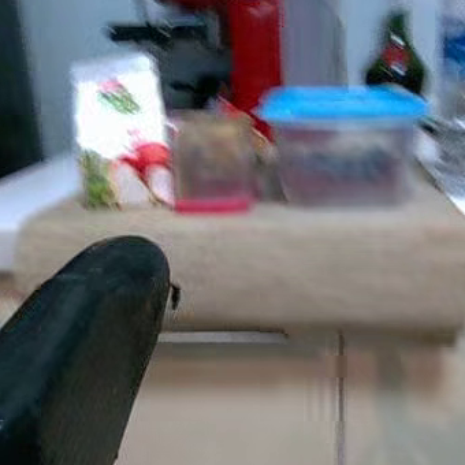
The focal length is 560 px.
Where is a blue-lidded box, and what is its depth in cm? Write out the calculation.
Location: (345, 138)
Endpoints: (276, 147), (413, 147)
Size in pixels = 413 − 276 = 137 px
True size ≈ 10.1 cm
Distance = focal length × true size / size in pixels = 560 × 10.1 / 137 = 41.3 cm
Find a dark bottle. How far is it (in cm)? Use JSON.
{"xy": [400, 66], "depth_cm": 76.8}
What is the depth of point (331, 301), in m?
0.387
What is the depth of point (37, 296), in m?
0.073
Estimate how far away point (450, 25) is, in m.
0.457
